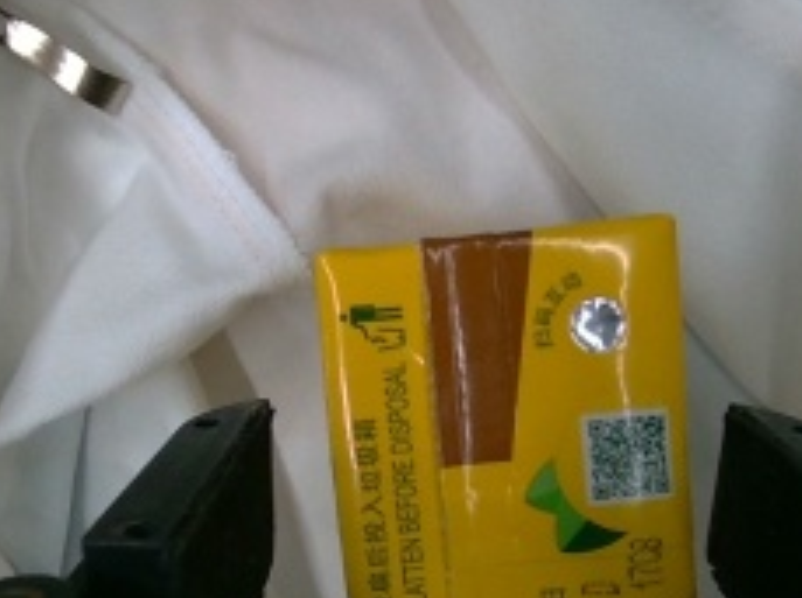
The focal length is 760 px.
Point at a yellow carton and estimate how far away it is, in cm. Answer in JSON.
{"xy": [499, 333], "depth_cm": 8.2}
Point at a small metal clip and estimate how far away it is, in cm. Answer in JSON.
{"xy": [89, 82], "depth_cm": 16.2}
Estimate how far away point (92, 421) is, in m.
0.180
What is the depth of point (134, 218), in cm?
16.1
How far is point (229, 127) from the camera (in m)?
0.164
